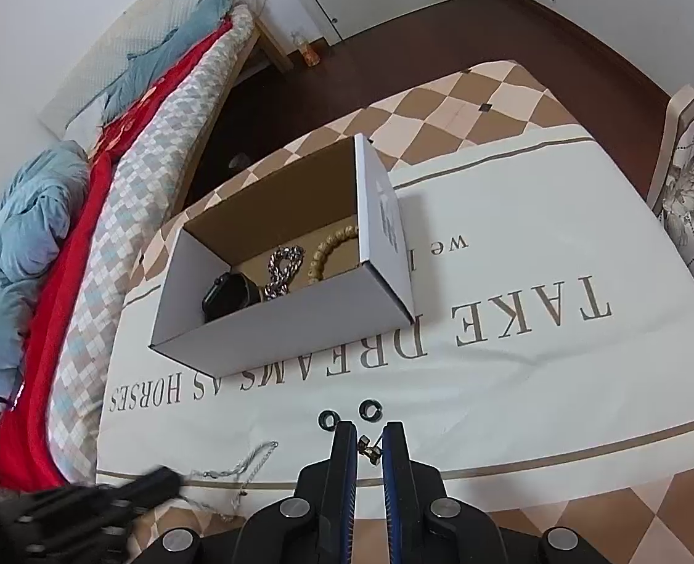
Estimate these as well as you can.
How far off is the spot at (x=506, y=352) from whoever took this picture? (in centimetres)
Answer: about 19.8 centimetres
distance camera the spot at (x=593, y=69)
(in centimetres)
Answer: about 90.2 centimetres
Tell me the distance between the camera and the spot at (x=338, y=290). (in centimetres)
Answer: about 20.2 centimetres
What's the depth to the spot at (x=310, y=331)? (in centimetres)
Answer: about 23.7 centimetres
